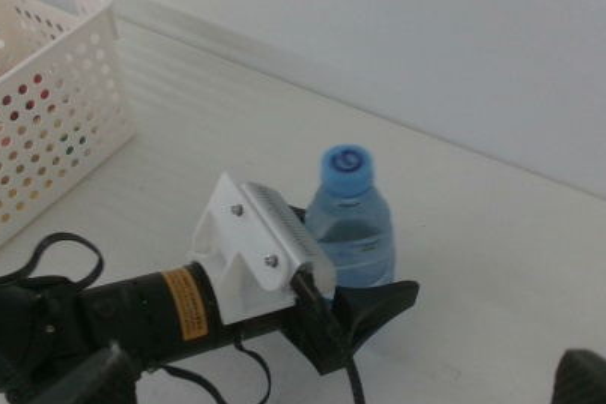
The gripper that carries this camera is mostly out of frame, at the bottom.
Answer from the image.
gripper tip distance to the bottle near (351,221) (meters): 0.290
